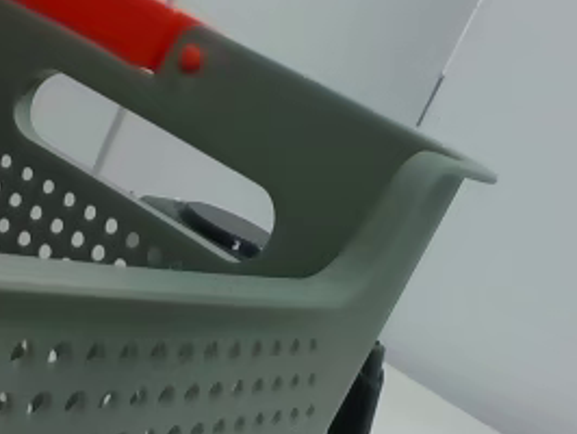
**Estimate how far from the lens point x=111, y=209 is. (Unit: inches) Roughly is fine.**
18

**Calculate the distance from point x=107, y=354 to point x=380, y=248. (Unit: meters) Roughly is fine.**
0.09

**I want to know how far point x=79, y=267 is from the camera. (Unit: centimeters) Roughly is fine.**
22

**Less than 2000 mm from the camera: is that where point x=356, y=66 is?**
yes

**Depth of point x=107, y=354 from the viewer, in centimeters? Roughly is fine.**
24

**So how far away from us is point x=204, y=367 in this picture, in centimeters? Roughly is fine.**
27

